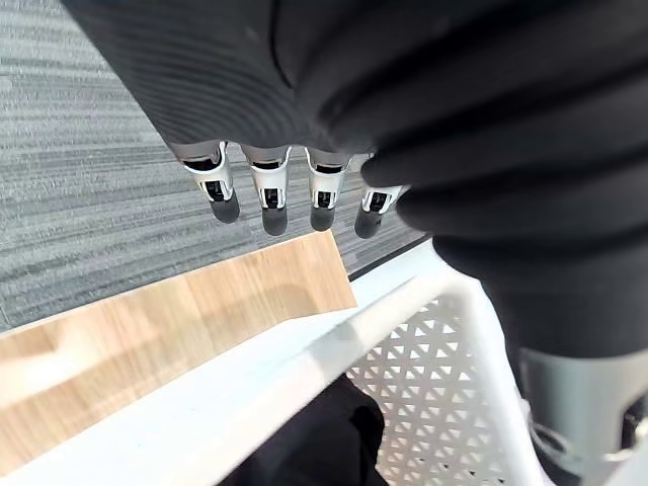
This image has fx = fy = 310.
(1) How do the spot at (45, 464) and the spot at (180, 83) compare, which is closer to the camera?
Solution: spot at (180, 83)
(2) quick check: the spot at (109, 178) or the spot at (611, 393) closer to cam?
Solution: spot at (611, 393)
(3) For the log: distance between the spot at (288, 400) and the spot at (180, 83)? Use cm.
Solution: 8.4
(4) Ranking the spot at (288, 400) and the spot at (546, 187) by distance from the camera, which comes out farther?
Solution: spot at (288, 400)
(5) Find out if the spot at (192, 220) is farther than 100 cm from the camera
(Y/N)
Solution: N
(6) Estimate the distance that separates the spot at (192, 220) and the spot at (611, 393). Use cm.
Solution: 72.3
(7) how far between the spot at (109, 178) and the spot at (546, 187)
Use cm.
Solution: 72.0
